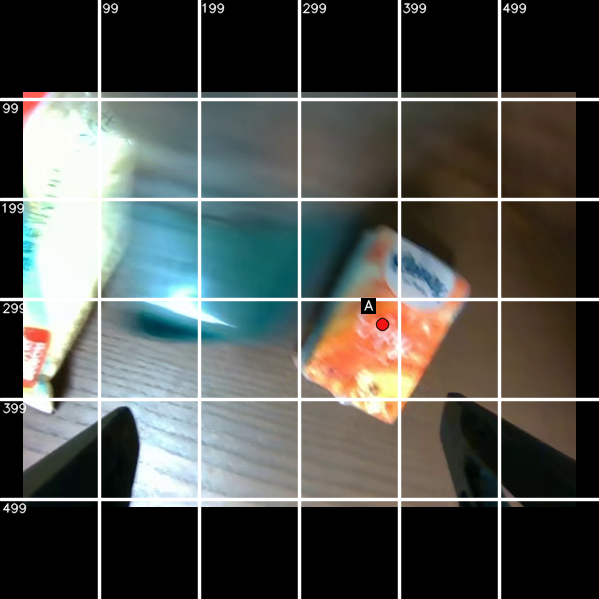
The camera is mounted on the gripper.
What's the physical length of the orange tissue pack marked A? 7.9 cm
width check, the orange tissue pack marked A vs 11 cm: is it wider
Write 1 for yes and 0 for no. 0
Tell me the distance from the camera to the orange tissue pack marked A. 16.7 cm
